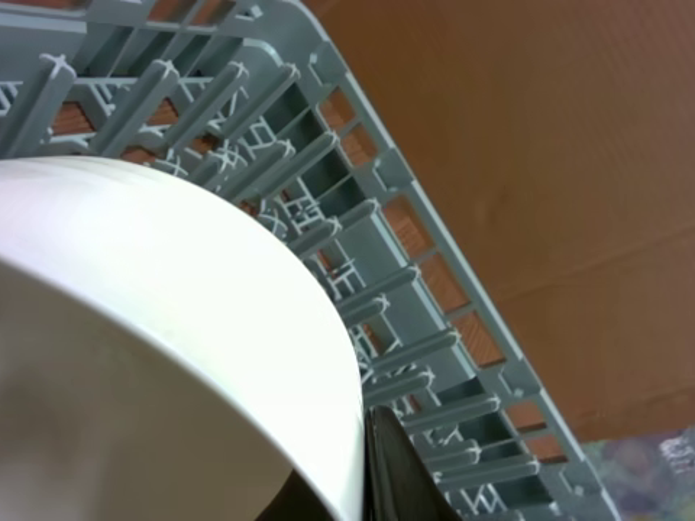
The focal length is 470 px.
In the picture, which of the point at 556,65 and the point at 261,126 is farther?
the point at 556,65

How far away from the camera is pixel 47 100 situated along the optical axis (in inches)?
7.43

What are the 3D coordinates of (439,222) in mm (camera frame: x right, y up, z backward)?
(70, 29, -355)

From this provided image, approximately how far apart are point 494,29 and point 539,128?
0.102m

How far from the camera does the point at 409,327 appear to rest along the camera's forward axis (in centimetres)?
37.6

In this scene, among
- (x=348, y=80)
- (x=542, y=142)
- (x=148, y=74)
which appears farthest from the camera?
(x=542, y=142)

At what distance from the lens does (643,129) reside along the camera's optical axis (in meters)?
0.413

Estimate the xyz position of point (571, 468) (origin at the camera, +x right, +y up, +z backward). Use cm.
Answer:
(17.8, -16.5, -36.6)

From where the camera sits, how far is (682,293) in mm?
453

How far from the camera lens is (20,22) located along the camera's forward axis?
217 mm

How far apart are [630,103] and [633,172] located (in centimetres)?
6.4

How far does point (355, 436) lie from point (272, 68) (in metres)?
0.352

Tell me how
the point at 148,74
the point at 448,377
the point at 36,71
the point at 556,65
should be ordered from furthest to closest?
1. the point at 556,65
2. the point at 448,377
3. the point at 148,74
4. the point at 36,71

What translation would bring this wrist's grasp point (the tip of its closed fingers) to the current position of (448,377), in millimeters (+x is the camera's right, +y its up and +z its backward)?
(80, -60, -284)

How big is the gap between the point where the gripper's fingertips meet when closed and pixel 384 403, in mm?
248

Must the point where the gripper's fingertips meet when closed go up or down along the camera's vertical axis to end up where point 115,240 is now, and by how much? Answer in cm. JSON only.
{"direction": "up", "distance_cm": 3.7}

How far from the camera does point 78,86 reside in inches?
10.41

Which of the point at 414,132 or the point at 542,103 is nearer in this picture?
the point at 542,103

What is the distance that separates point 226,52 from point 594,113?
328mm

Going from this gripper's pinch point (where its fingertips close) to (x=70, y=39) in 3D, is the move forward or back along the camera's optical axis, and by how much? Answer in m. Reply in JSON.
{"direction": "forward", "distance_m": 0.147}

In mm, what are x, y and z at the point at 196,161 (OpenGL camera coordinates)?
(-101, 66, -316)

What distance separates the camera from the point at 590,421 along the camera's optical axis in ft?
1.828

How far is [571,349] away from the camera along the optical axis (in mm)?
531

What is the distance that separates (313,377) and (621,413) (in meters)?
0.584

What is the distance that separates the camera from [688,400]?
1.622 ft

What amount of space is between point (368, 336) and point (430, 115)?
0.833 ft

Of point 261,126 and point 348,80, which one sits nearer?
point 348,80
